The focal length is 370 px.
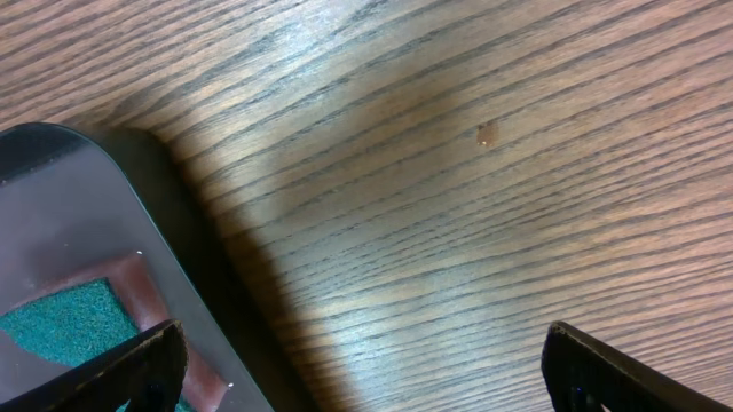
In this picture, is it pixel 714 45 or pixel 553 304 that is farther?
pixel 553 304

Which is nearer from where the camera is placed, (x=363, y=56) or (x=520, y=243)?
(x=363, y=56)

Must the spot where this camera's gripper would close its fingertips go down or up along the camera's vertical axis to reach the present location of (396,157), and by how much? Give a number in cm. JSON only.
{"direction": "up", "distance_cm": 5.5}

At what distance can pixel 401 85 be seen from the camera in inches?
5.92

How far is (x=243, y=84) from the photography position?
15.1 cm

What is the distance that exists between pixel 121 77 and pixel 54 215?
0.241ft

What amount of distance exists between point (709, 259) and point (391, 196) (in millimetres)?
154

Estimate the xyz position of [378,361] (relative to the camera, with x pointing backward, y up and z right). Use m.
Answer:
(-0.198, -0.084, 0.008)

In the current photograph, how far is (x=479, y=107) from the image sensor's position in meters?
0.15

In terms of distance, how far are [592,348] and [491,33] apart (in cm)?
11.7

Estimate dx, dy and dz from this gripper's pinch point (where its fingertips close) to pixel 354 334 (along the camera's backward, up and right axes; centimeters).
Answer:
(-9.8, -3.3, -0.4)

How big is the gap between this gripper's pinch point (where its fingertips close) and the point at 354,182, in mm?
83

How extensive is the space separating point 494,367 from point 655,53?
0.16 m

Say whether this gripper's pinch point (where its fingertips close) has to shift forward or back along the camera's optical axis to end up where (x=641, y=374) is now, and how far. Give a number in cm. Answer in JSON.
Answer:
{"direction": "back", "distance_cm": 2.9}

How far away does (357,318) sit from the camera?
18.9 centimetres

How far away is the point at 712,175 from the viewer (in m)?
0.16

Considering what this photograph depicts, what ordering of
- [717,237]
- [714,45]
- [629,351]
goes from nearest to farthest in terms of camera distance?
[714,45] → [717,237] → [629,351]

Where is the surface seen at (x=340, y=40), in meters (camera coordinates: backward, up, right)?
(-0.145, 0.064, -0.009)

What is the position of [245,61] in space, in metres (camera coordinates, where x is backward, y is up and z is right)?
(-0.148, 0.057, -0.047)

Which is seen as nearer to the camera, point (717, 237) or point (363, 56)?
point (363, 56)

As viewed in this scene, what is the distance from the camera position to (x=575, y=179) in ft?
0.53

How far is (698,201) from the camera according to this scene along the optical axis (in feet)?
0.54

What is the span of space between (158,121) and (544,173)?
16.7cm

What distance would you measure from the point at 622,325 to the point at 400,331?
113mm

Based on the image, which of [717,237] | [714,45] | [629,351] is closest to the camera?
[714,45]

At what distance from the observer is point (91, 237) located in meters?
0.17

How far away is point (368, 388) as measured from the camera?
20.4cm
